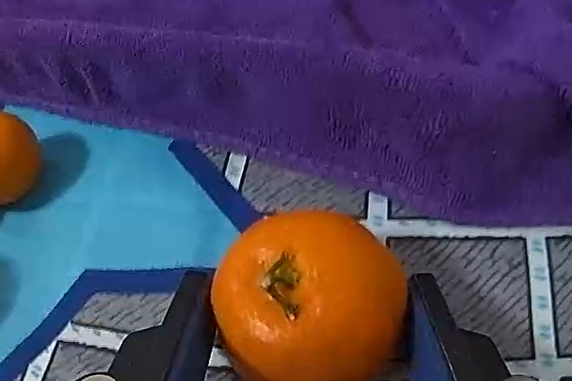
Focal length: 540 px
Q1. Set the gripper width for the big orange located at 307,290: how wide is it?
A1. Width-wise, the big orange located at 307,290 comes in at 3.9 centimeters.

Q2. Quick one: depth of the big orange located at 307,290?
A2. The big orange located at 307,290 lies at roughly 9.7 centimeters from the camera.

